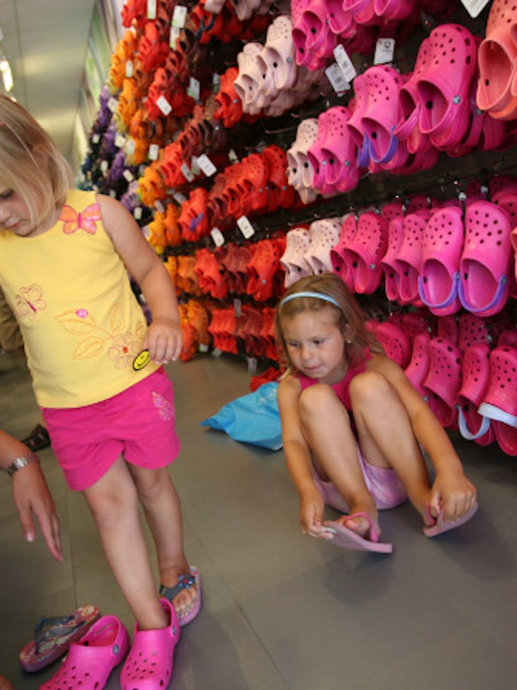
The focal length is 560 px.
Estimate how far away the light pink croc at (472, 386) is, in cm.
171.6
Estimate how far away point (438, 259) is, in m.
1.657
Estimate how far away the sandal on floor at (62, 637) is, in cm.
138.8
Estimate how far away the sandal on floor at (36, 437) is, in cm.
312.1
